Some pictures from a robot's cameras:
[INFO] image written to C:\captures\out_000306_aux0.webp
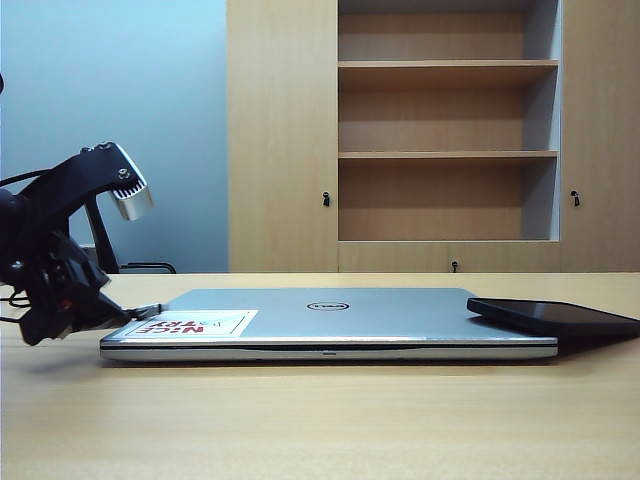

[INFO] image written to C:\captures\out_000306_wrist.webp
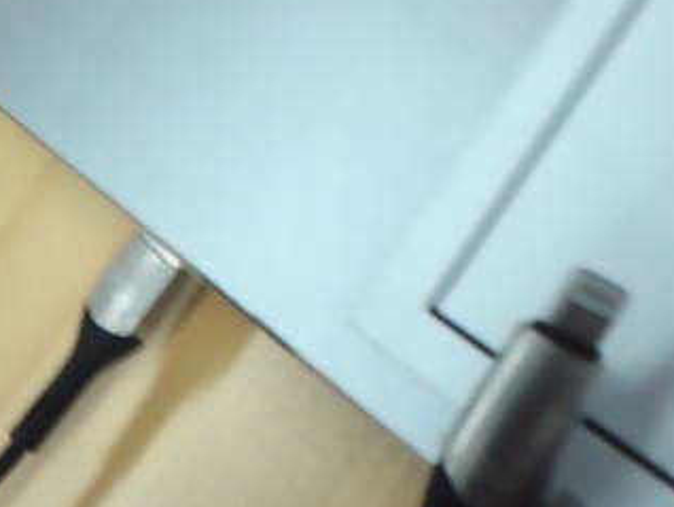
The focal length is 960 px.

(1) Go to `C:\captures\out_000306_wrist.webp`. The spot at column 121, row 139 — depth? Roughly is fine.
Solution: About 0.16 m
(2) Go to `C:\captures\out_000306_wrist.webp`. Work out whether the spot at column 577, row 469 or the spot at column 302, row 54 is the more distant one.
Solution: The spot at column 302, row 54
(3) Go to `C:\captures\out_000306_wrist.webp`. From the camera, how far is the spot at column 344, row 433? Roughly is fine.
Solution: About 0.14 m
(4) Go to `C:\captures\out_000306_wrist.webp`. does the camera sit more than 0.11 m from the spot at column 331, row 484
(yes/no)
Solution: Yes
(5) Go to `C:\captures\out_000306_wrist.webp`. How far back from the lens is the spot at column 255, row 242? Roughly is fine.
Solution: About 0.14 m
